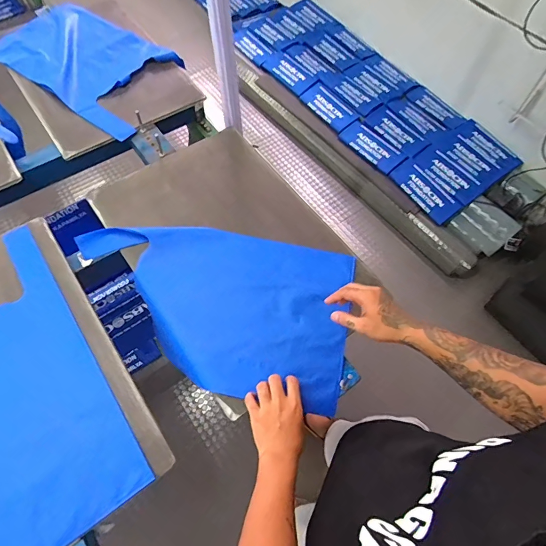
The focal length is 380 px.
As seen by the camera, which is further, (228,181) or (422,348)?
(228,181)

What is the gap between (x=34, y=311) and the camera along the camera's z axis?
2.383 ft

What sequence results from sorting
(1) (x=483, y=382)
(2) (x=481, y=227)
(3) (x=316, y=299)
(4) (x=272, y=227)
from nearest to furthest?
(1) (x=483, y=382) → (3) (x=316, y=299) → (4) (x=272, y=227) → (2) (x=481, y=227)

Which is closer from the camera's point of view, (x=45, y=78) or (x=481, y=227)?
(x=45, y=78)

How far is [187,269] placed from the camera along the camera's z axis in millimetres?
765

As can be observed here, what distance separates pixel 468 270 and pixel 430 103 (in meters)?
0.909

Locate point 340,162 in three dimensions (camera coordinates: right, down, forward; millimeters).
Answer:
(344, -565, 1922)

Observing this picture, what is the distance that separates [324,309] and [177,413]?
0.952 m

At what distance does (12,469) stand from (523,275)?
6.389 ft

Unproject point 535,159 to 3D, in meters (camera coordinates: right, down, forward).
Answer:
(1.202, -0.520, 1.716)

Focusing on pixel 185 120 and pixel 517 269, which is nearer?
pixel 185 120

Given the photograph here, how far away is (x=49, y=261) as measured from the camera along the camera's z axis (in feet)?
2.514

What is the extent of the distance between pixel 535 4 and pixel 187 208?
1.339m

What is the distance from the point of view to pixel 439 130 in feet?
6.255

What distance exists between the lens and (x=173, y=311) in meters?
0.736

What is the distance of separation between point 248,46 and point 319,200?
0.978 m

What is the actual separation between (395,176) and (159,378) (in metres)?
1.391

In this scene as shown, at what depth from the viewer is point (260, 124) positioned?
82.46 inches

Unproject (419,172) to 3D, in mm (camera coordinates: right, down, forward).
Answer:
(694, -477, 1782)

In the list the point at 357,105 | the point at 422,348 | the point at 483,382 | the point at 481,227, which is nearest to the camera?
the point at 483,382

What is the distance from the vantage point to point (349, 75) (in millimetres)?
2001

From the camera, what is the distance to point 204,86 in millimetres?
2107

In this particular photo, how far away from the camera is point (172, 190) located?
859 mm
